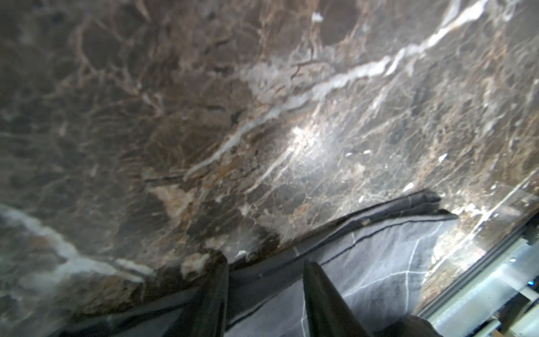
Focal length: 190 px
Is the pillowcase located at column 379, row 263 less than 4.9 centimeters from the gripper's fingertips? no
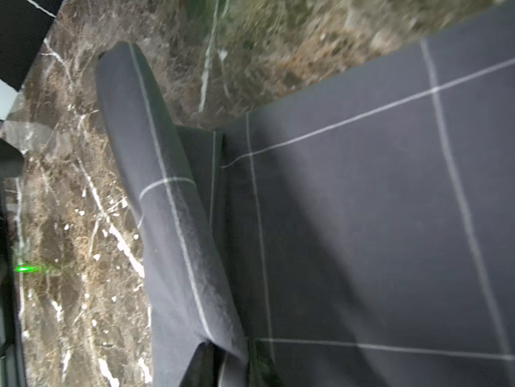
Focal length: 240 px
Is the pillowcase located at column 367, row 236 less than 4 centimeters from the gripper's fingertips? no
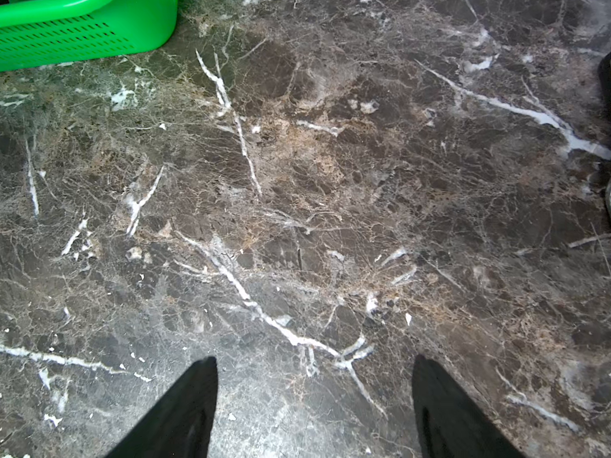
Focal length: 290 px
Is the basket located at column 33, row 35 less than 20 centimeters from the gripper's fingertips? no
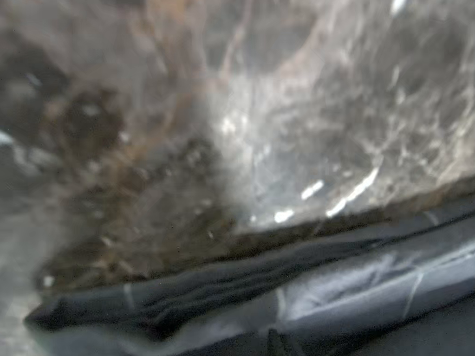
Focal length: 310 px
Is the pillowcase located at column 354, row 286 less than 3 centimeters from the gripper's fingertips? no
